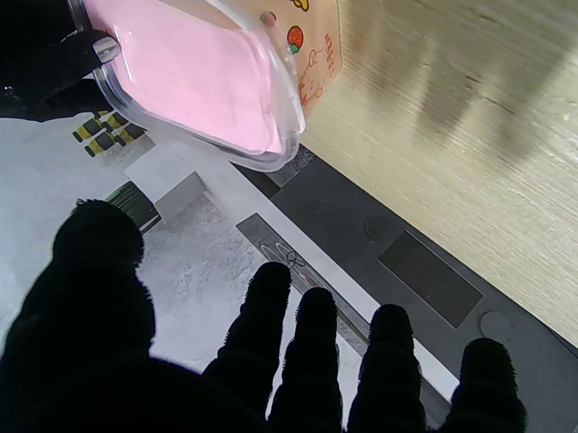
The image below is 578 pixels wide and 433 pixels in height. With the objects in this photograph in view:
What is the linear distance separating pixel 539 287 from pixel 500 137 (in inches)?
7.07

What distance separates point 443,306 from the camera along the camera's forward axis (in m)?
0.41

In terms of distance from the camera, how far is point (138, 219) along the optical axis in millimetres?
473

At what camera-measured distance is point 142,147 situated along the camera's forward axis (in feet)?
1.72

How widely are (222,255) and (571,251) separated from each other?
0.37m

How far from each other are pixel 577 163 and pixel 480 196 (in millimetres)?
76

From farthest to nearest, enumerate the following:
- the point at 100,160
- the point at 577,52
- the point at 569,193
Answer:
1. the point at 100,160
2. the point at 569,193
3. the point at 577,52

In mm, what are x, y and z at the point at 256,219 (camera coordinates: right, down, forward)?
(-47, 4, 473)

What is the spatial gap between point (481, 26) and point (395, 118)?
9.4cm

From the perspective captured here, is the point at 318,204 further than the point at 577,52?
Yes

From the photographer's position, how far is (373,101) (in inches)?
8.95

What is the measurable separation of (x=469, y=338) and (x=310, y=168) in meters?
0.30

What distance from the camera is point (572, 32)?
111mm

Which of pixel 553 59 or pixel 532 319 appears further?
pixel 532 319

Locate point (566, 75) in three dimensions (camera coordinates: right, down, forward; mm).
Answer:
(103, -52, 125)

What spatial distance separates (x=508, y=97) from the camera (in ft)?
0.50

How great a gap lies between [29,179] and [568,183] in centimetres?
66.6

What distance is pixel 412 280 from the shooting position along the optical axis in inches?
16.89

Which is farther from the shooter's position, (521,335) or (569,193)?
(521,335)

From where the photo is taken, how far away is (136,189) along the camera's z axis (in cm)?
49.2

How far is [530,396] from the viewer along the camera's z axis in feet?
1.24

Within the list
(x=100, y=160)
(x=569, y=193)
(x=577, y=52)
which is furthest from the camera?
(x=100, y=160)

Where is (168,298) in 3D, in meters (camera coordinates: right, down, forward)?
(-0.165, 0.113, 0.444)
